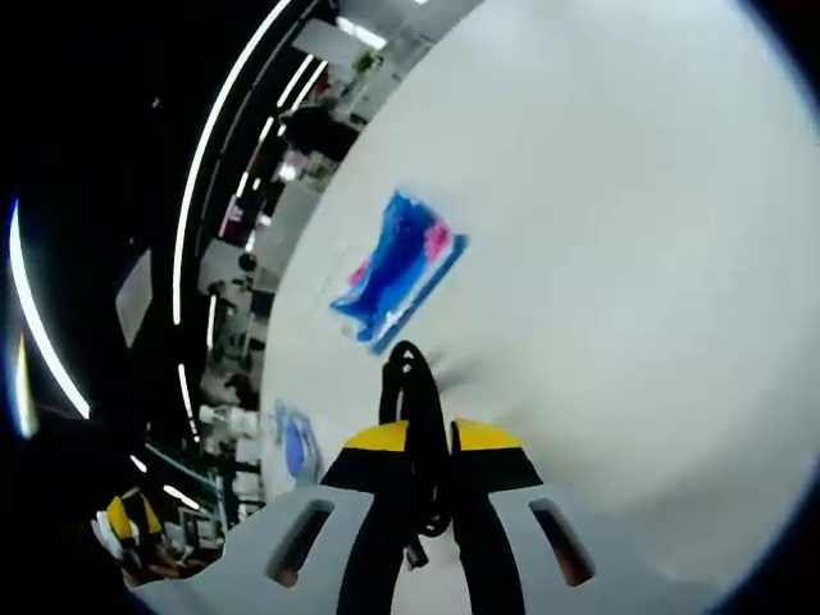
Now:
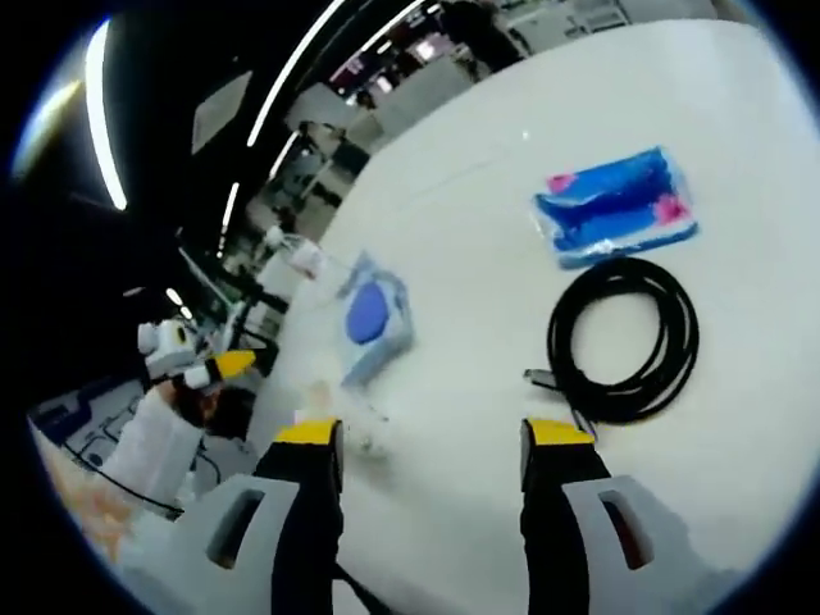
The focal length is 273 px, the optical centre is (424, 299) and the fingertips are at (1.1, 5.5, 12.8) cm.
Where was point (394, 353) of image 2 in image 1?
[314, 475]
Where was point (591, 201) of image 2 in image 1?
[368, 283]
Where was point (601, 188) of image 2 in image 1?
[375, 264]
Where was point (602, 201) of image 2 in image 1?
[379, 275]
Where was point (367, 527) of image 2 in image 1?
out of view
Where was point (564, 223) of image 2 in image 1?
[365, 313]
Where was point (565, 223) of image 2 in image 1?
[366, 313]
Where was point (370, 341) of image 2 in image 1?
[300, 473]
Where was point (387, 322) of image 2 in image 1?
[303, 454]
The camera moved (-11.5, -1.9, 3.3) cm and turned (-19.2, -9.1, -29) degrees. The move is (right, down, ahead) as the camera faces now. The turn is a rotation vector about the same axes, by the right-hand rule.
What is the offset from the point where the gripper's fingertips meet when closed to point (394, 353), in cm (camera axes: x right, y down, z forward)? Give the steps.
Same point in image 1: (314, 475)
Lens distortion: too large to triangulate
Estimated depth: about 29.8 cm
Right of the camera = (x - centre x) * depth / focal length = (394 - 424) * 29.8 / 273 = -3.3 cm
Down from the camera = (y - centre y) * depth / focal length = (353 - 299) * 29.8 / 273 = 5.9 cm
Offset = (right, down, depth) - fingertips = (-3.3, 5.9, 29.8) - (1.1, 5.5, 12.8) = (-4.4, 0.4, 17.0) cm
Would closing now pinch that exact spot? no
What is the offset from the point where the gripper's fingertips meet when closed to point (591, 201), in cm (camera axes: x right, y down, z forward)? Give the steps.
Same point in image 1: (368, 283)
Lens distortion: too large to triangulate
Estimated depth: about 18.0 cm
Right of the camera: about 13.5 cm
Down from the camera: about -7.9 cm
Offset = (right, down, depth) - fingertips = (13.5, -7.9, 18.0) - (1.1, 5.5, 12.8) = (12.4, -13.4, 5.2) cm
Would closing now pinch that exact spot? no
